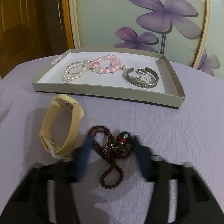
<question>Tell me how far into the scene the grey tray at (105, 89) sits, measured from the camera. Report lengths in mm. Just the number.</question>
<answer>158</answer>
<question>Tell me how far into the scene point (26, 140) sits, measured from the camera. Report lengths in mm. Just the number.</question>
<answer>123</answer>
<question>Tell me how far into the scene the cream wristband at (61, 127) sits, measured from the camera. Report lengths in mm. Just the number.</question>
<answer>140</answer>
<question>Tell me how far into the scene point (105, 172) sits, measured from the camera. Report lengths in mm. Just the number.</question>
<answer>102</answer>
